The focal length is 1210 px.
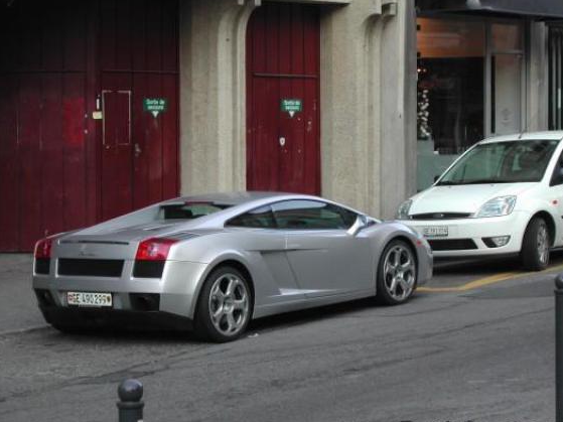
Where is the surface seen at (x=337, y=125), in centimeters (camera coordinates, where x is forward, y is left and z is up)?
(2000, -93, 141)

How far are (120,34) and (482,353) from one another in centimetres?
943

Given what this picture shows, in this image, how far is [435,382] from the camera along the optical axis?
847 centimetres

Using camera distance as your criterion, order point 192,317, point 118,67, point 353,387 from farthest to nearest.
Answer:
point 118,67 → point 192,317 → point 353,387

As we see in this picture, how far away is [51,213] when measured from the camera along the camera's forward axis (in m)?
17.1

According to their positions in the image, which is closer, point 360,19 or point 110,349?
point 110,349

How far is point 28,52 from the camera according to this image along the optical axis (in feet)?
55.7

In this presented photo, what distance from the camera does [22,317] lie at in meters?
12.1

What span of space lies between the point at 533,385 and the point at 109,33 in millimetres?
10516

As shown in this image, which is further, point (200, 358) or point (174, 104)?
point (174, 104)

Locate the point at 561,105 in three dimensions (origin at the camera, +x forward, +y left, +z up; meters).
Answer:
(26.35, -6.07, 2.29)

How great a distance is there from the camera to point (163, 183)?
1805 cm

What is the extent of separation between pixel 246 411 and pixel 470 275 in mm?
7810

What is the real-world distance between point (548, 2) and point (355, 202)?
18.5 feet

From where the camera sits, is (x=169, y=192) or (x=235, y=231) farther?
(x=169, y=192)

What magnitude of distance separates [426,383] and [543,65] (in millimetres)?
17663

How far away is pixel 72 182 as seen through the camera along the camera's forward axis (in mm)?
17010

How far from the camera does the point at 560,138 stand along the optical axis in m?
16.0

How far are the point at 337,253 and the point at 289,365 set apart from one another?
8.35 feet

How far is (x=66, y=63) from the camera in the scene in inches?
667

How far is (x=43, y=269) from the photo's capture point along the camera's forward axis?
10.7 m

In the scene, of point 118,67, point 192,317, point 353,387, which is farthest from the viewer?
point 118,67

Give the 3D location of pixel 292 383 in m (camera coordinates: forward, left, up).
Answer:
(8.63, -0.08, -1.23)
